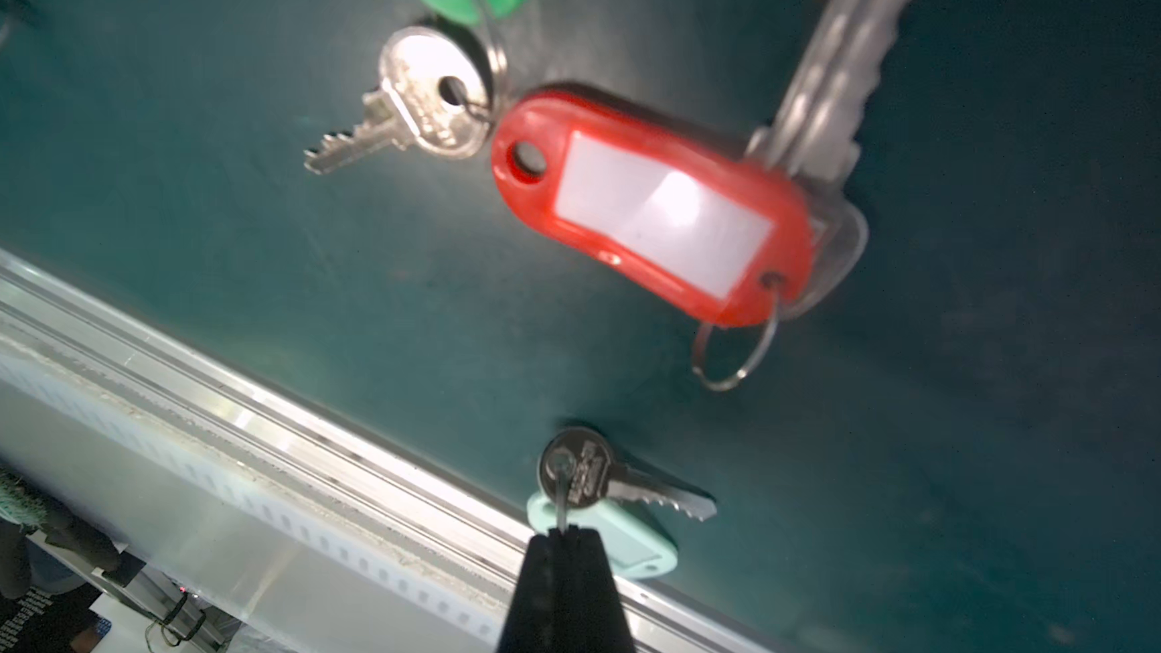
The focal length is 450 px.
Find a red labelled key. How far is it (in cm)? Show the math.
Location: (689, 219)
Opposite edges: (492, 150), (809, 274)
Apparent span = sqrt((809 - 492)**2 + (274 - 150)**2) = 340 px
True span ~ 5.1 cm
Depth = focal length * true span / apparent span = 450 * 5.1 / 340 = 6.8 cm
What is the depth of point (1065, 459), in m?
0.075
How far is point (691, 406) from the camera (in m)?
0.095
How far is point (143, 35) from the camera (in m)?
0.085
